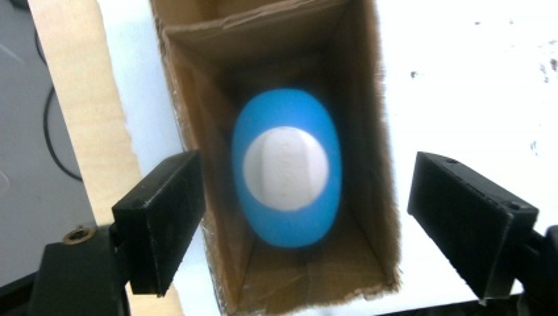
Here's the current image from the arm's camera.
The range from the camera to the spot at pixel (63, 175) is 1.023 m.
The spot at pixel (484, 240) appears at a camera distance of 0.071 m.
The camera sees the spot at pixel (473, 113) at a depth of 0.288 m.
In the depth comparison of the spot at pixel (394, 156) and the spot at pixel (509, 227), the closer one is the spot at pixel (509, 227).
